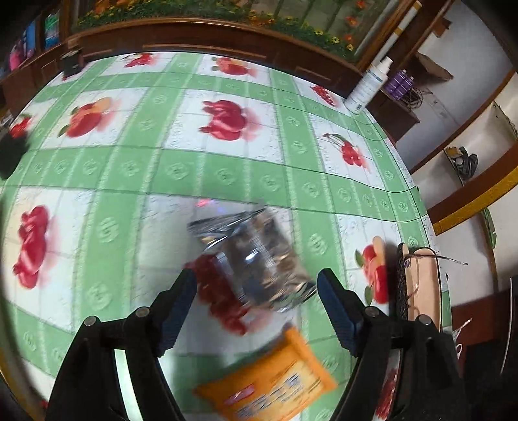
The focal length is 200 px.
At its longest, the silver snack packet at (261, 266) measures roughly 8.7cm.
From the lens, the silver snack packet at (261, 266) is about 14.1cm away.
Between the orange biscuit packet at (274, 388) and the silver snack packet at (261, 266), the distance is 10.0cm.
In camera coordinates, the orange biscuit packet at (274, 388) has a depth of 10.9cm.
